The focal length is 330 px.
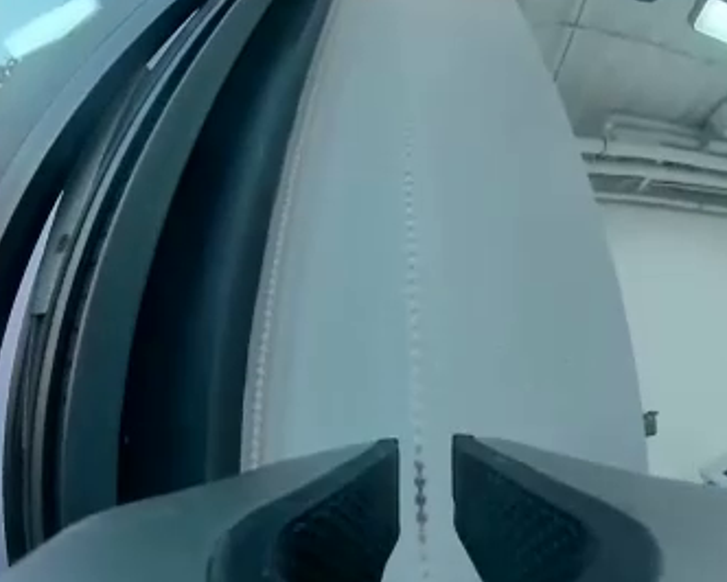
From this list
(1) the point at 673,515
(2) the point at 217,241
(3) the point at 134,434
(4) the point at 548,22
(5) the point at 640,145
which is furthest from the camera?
(5) the point at 640,145

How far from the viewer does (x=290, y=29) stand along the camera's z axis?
0.248 metres

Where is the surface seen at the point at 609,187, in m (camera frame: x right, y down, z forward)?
(1.545, -0.670, 1.685)

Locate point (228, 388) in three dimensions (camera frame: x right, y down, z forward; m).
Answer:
(-0.068, 0.049, 0.162)

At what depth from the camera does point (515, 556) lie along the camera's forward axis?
0.199 ft

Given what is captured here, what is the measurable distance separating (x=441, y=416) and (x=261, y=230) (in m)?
0.150

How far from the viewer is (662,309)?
1497 millimetres

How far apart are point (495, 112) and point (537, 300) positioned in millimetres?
158

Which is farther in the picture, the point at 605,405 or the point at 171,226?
the point at 171,226

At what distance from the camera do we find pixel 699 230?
5.308 ft

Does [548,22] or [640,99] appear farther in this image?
[640,99]

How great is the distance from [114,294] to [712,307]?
2.689m

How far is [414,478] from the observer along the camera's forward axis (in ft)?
0.505

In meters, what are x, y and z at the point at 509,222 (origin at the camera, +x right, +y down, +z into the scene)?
(0.092, -0.044, 0.194)

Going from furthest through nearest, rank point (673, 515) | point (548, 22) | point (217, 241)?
1. point (548, 22)
2. point (217, 241)
3. point (673, 515)

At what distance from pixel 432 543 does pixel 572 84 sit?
209.2 centimetres

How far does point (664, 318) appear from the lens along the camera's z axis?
147.8 centimetres

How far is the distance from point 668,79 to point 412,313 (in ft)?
7.354

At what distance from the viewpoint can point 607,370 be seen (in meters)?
0.154

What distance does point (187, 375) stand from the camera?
0.502 ft

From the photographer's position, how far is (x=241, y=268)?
181mm

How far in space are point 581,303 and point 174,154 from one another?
0.249m

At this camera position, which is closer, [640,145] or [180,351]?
[180,351]
